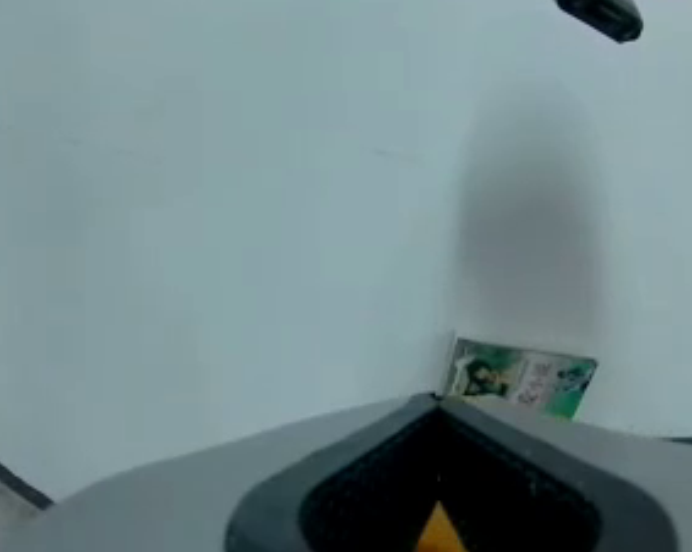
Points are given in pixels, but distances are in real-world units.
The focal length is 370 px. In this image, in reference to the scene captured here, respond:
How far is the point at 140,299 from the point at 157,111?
11.43 inches

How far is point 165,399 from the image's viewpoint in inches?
24.60

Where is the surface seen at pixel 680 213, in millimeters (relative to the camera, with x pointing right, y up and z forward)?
(495, 77, 402)

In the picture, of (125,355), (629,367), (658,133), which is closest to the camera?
(658,133)

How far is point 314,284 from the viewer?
1.733 feet

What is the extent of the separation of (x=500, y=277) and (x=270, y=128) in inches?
14.97

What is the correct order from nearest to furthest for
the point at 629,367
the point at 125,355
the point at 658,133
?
the point at 658,133 < the point at 629,367 < the point at 125,355

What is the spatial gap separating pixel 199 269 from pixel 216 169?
149 mm

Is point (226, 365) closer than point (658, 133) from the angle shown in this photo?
No

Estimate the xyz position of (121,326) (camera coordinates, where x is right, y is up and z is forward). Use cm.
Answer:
(-37.7, -9.1, 60.8)

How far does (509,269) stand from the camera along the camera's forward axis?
472 mm

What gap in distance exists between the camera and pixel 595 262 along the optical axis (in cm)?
44.6

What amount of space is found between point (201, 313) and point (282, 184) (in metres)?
0.235

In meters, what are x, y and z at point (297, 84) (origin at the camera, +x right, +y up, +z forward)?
(-0.076, 0.258, 0.469)

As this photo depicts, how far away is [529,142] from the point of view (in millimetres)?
428

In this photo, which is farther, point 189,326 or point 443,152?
point 189,326

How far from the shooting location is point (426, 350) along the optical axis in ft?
1.708

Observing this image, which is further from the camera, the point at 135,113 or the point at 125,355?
the point at 125,355

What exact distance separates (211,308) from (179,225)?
131 millimetres

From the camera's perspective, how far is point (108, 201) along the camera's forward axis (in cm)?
56.1

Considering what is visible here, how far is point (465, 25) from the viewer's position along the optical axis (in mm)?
406

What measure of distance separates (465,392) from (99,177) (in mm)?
656

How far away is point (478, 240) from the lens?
0.472 meters
